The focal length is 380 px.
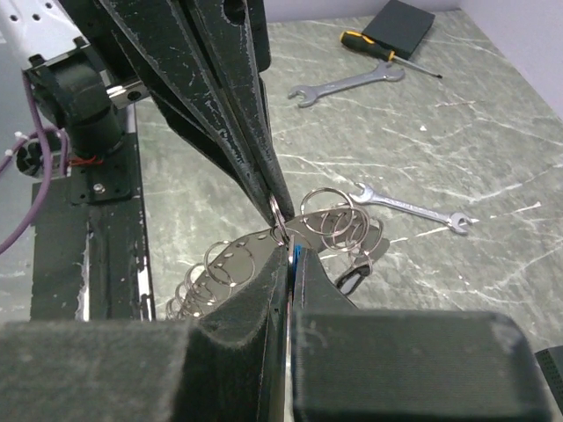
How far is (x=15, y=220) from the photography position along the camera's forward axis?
1.563ft

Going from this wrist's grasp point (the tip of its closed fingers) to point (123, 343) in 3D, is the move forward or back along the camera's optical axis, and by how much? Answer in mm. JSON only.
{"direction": "back", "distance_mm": 116}

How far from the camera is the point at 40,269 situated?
0.443 m

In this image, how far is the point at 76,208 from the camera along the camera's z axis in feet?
1.601

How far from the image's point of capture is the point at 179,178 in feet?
1.726

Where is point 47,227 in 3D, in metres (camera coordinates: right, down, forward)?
(-0.275, 0.019, 0.472)

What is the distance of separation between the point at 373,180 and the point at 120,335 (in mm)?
529

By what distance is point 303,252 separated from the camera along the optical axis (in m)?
0.136

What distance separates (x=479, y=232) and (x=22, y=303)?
1.816 ft

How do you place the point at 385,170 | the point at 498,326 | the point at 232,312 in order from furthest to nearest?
1. the point at 385,170
2. the point at 232,312
3. the point at 498,326

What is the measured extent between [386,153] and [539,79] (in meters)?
0.374

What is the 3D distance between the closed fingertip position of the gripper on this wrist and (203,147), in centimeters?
6.9

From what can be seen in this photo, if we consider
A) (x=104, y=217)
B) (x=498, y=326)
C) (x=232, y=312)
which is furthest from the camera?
(x=104, y=217)

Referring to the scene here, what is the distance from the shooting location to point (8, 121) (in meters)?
0.562

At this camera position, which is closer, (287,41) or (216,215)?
(216,215)

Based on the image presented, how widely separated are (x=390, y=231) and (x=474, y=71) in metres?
0.422

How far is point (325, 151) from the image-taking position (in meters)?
0.565

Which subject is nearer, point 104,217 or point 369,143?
point 104,217

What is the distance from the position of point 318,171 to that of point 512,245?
0.285 meters

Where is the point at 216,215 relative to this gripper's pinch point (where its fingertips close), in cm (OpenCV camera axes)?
(-8.8, -1.2, 34.8)

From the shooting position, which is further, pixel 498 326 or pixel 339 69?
pixel 339 69

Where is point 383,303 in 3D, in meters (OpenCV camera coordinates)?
(0.120, 0.109, 0.440)

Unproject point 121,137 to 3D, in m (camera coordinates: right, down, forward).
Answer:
(-0.217, -0.100, 0.538)

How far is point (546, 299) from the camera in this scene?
1.480ft

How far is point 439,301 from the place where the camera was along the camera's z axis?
0.445 meters

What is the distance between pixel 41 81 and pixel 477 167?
0.573 metres

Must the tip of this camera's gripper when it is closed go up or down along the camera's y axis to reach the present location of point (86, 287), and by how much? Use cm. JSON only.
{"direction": "down", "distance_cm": 6.5}
